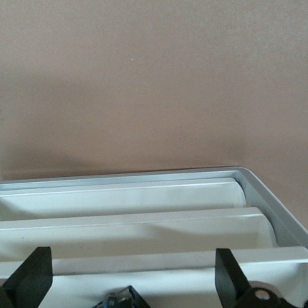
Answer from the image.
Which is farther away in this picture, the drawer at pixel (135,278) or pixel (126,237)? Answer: Pixel (126,237) lies farther out.
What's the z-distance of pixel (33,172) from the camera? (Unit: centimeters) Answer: Maybe 29.9 centimeters.
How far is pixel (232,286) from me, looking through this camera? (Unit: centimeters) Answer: It's 11.8 centimeters away.
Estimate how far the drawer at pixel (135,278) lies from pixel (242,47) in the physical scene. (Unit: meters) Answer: I'd say 0.218 meters.
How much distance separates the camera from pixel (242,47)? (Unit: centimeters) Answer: It's about 25.8 centimeters away.
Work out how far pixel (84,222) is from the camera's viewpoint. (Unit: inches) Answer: It's roughly 8.5 inches from the lens.
